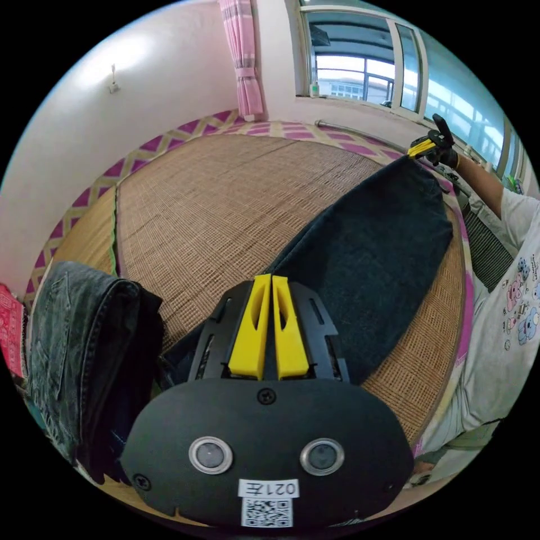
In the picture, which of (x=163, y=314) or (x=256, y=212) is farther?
(x=256, y=212)

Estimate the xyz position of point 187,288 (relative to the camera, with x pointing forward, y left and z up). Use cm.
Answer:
(20.1, 12.1, -1.9)

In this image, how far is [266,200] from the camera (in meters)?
0.295

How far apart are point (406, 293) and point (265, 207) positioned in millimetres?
273

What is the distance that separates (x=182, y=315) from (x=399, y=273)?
0.979 ft

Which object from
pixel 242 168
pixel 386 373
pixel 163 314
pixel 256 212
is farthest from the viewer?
pixel 242 168

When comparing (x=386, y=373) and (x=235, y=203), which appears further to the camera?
(x=235, y=203)

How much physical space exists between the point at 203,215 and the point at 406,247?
375 millimetres

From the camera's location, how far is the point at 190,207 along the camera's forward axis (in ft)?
1.028

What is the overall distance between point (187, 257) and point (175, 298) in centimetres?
7.0

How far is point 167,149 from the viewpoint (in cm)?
98.9

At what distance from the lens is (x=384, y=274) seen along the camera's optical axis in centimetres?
18.7

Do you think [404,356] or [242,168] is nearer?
[404,356]

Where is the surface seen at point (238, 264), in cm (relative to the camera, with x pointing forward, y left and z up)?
(21.8, 5.0, 1.5)

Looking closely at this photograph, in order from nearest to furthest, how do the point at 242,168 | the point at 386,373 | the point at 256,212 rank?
the point at 386,373 → the point at 256,212 → the point at 242,168

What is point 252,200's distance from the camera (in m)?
0.300

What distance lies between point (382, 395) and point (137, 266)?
42.1cm

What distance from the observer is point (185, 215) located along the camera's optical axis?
0.299m

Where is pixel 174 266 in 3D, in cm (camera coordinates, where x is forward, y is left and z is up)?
(22.4, 16.0, 1.2)

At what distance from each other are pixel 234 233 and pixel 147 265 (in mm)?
173

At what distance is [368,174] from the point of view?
357 mm

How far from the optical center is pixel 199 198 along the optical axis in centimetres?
33.2

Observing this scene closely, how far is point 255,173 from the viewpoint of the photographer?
375 mm
